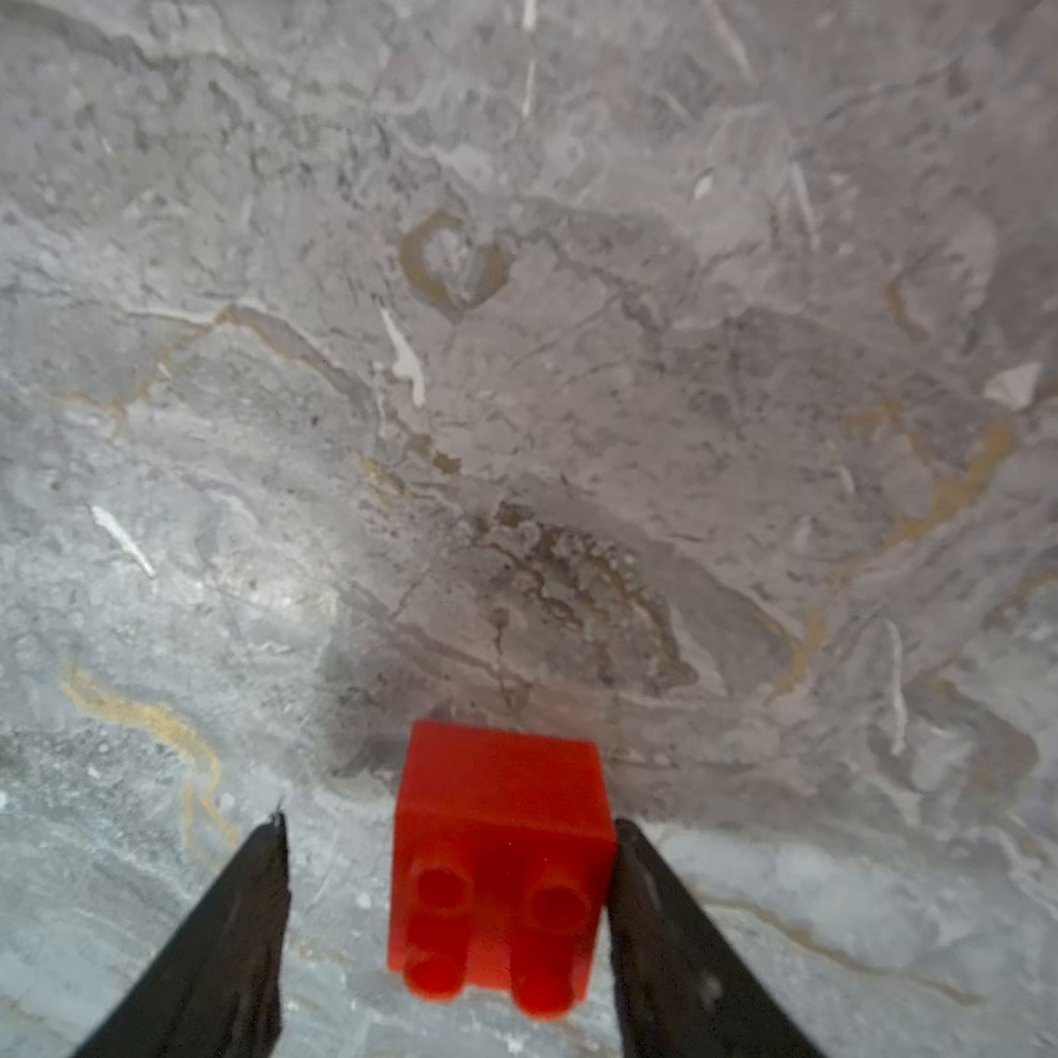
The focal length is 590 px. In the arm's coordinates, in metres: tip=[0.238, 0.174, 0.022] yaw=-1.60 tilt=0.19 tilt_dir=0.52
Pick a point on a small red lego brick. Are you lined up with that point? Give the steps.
Small red lego brick: at (502, 861)
Going straight down, the gripper lands at: (452, 859)
Error right in the image ≈ 0.008 m
Error up in the image ≈ 0.007 m
Image right, in the arm's axes = (cos(yaw), sin(yaw)) = (cos(-1.60), sin(-1.60)) = (-0.029, -1.000)
Image up, in the arm's axes = (-sin(yaw), cos(yaw)) = (1.000, -0.029)
Move = error right × image right + error up × image up = 0.008 × (-0.029, -1.000) + 0.007 × (1.000, -0.029) = (0.007, -0.008) m
New position = tip + move = (0.238, 0.174) + (0.007, -0.008) = (0.245, 0.166) m
Length of the move = √(0.007² + (-0.008)²) = 0.011 m
Lined up (within 0.02 m)? 0.011 < 0.02, so yes
